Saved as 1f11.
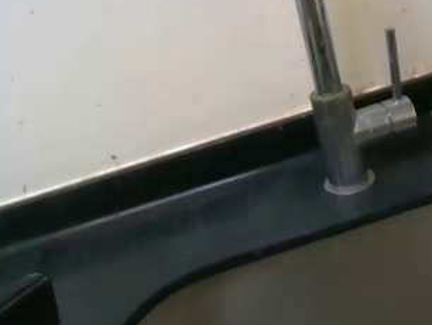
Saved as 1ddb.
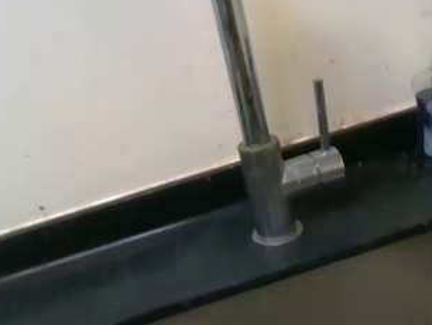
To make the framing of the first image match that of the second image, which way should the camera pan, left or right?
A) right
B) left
A) right
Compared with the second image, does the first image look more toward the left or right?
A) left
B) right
A) left
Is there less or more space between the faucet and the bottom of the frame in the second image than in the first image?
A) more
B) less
B) less
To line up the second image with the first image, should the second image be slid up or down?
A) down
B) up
B) up
